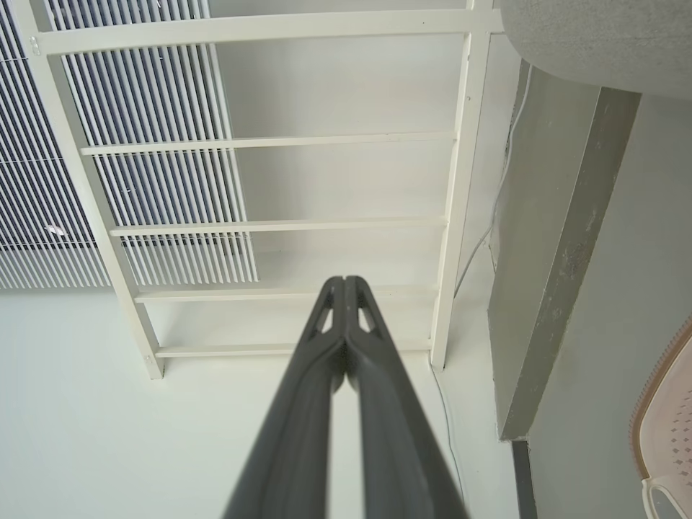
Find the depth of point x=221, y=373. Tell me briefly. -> I'd say 40.5 inches.
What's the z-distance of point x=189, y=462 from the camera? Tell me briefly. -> 37.6 inches.
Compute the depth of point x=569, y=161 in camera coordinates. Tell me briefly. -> Close to 25.7 inches.
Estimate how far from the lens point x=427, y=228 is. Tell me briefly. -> It's about 42.5 inches away.
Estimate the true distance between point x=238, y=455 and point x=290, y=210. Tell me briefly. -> Looks like 28.0 inches.
